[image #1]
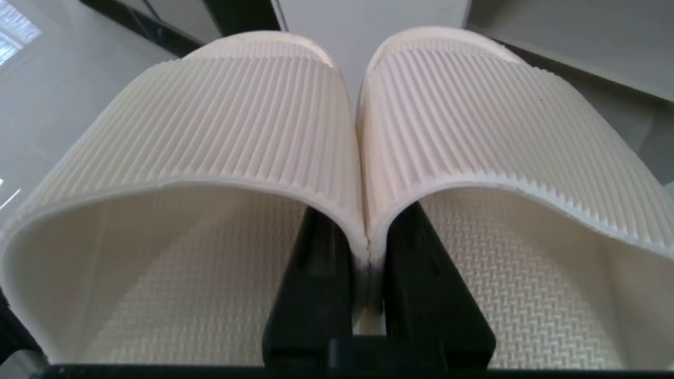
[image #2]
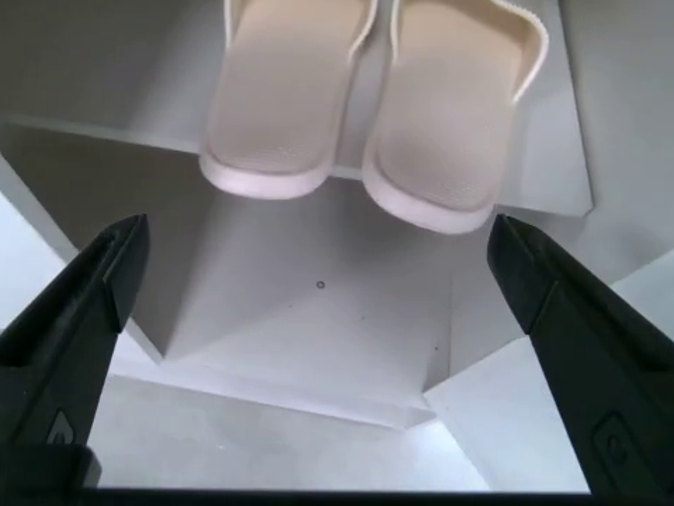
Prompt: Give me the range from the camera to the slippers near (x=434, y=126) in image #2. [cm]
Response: approx. 24.7 cm

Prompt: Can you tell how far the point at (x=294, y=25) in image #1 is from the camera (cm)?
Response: approx. 40.7 cm

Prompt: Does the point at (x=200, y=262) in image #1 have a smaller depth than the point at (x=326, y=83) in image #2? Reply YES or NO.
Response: YES

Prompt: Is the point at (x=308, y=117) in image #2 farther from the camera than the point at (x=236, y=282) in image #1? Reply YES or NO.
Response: YES

